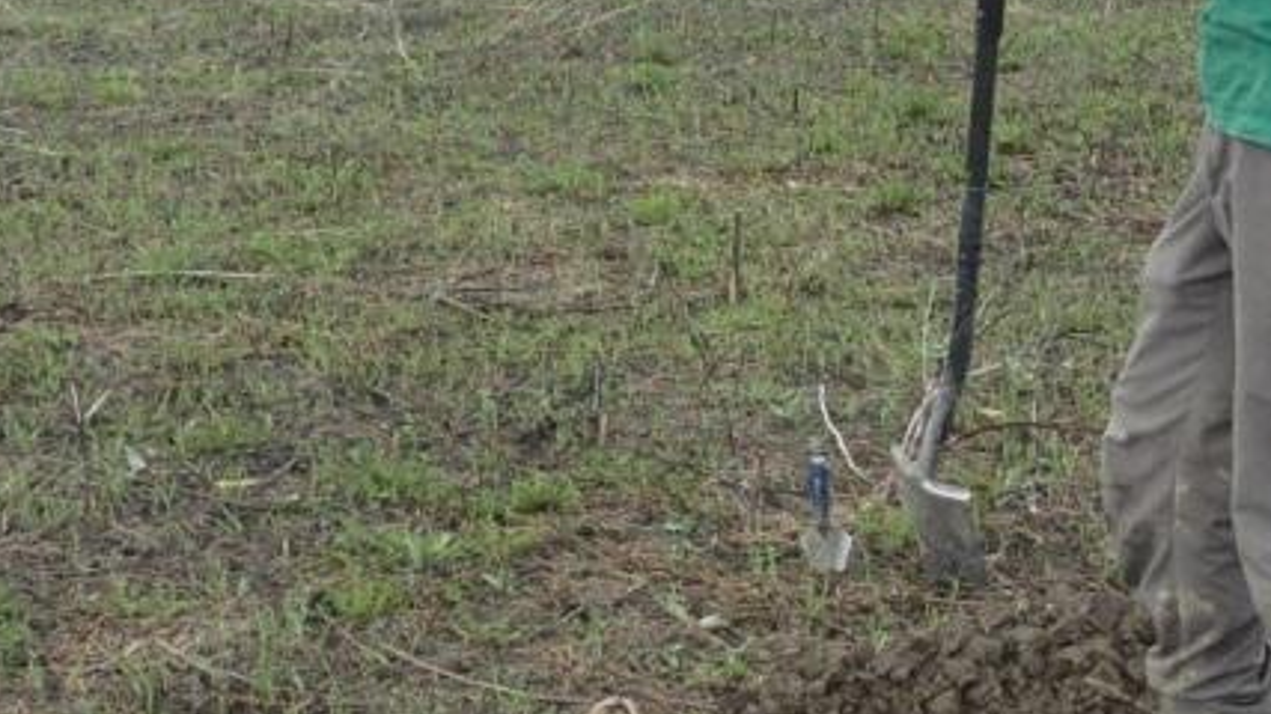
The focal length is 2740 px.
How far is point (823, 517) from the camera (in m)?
4.289
